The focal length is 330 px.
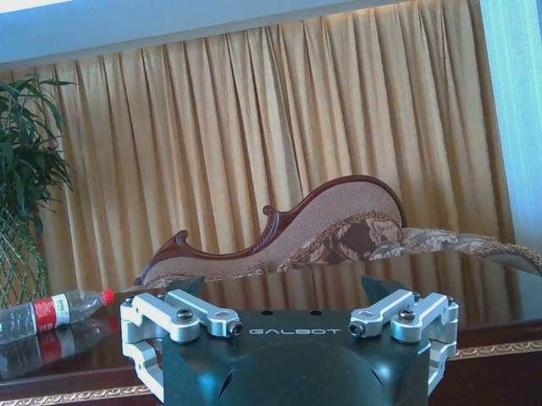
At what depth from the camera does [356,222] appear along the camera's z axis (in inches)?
68.64

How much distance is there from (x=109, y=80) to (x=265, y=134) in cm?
133.0

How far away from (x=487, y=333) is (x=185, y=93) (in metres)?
2.594

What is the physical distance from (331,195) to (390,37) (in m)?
1.455

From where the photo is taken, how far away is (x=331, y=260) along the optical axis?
5.658 ft

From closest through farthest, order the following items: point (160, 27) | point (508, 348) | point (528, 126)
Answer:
point (508, 348), point (528, 126), point (160, 27)

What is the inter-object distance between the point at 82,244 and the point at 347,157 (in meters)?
2.209

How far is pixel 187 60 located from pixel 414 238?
6.940 ft

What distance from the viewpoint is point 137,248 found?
2.652 meters

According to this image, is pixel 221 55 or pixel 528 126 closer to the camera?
pixel 528 126

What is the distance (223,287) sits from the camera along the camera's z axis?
2.548 ft

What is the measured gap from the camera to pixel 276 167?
2529 millimetres

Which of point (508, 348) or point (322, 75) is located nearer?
point (508, 348)

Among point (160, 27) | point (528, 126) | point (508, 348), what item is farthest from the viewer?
point (160, 27)

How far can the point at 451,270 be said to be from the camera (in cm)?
66.6

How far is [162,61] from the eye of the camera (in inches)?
102.72

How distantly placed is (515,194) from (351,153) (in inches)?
42.34

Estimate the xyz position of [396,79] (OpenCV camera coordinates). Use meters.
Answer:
(0.988, -0.964, 2.534)

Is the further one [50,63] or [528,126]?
[50,63]

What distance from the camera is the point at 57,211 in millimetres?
2639

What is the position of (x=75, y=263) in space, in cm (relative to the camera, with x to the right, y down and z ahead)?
(-153.6, 46.7, 262.7)

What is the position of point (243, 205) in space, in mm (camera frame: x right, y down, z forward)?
(-191, -1, 2585)

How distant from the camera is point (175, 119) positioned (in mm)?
2609
